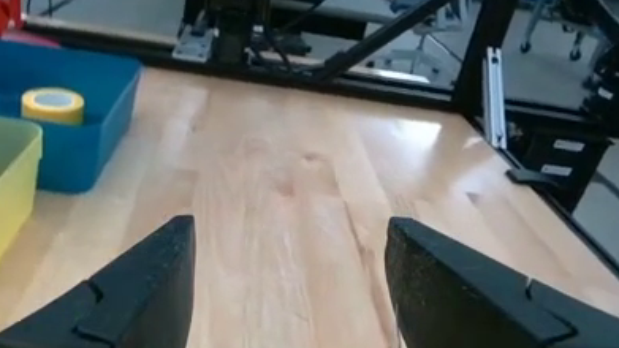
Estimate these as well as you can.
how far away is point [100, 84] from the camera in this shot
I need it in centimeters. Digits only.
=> 53.5
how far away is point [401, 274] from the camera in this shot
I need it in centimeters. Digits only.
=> 10.1
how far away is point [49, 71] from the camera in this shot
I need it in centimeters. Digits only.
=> 52.4
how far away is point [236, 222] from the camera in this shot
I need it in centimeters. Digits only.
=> 42.8
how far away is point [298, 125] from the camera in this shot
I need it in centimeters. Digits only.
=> 63.6
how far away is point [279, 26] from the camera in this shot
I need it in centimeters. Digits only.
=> 99.7
